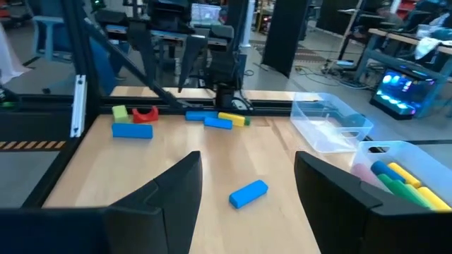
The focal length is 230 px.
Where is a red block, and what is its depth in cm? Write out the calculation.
Location: (148, 117)
Opposite edges: (133, 116), (157, 113)
Span in pixels = √((157 − 133)² + (116 − 113)²) = 24 px
Real span ≈ 6.3 cm
Distance from the camera = focal length × real span ÷ span in pixels = 230 × 6.3 ÷ 24 = 60.4 cm
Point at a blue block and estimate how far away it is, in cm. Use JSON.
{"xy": [255, 190], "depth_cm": 42.7}
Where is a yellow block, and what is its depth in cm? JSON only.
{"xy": [410, 179], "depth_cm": 46.8}
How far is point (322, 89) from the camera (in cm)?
335.6
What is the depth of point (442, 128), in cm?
271.8
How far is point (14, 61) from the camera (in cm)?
257.5
